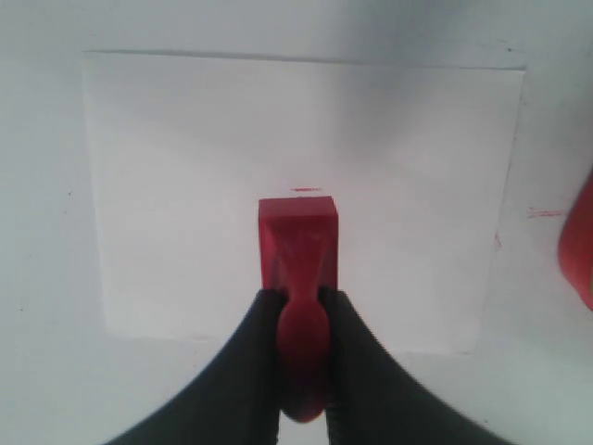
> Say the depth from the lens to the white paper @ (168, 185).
16.6 cm.
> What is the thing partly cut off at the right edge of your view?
A red, rounded object
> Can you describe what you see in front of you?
A white rectangular sheet lies on a pale surface with a few small red marks. Dark gripper fingers reach in from the bottom, around a red object with a rectangular end. Part of another red object shows at the right edge.
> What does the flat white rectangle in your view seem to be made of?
It seems to be made of paper.
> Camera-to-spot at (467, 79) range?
15.2 cm.
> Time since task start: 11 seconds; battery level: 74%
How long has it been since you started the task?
11 seconds
